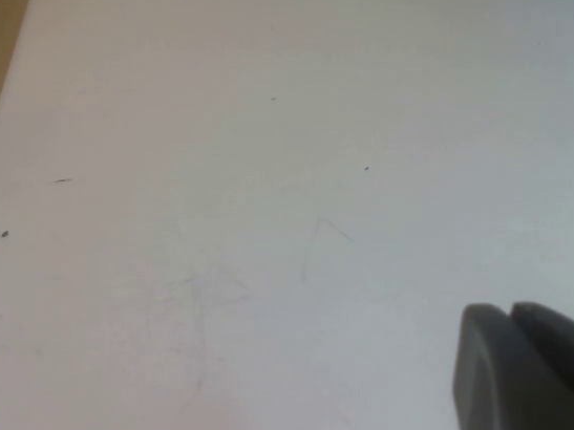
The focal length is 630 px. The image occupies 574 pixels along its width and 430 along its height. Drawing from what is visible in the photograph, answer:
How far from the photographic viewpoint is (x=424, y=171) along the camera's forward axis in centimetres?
35.0

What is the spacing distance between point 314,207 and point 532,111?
15.7 cm

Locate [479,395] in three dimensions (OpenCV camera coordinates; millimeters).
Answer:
(30, 29, 101)

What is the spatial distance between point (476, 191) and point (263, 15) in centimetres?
24.7

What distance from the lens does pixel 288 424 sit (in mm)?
238

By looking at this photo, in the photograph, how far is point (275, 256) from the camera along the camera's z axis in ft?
0.99

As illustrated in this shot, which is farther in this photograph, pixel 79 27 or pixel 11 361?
pixel 79 27

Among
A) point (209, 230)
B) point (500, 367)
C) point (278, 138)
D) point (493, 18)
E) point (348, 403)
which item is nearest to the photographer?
point (500, 367)

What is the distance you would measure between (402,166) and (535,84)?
0.12 m

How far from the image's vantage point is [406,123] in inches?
15.16

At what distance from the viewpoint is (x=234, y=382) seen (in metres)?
0.25

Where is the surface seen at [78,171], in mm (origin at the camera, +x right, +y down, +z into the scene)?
(-118, -25, 355)

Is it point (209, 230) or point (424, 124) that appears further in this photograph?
point (424, 124)

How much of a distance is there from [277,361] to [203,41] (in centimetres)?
28.8

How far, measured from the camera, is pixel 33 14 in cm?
51.1

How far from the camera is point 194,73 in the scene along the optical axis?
435 mm

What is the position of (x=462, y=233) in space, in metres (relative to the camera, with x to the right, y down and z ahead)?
(0.085, 0.009, 0.314)

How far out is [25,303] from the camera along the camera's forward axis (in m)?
0.28

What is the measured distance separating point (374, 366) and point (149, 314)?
0.327 ft

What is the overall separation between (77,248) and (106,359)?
0.07 m

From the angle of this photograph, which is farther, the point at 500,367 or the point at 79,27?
the point at 79,27

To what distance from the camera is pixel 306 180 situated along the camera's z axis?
346mm

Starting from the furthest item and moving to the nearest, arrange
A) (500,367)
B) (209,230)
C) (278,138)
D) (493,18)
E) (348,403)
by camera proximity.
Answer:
(493,18)
(278,138)
(209,230)
(348,403)
(500,367)
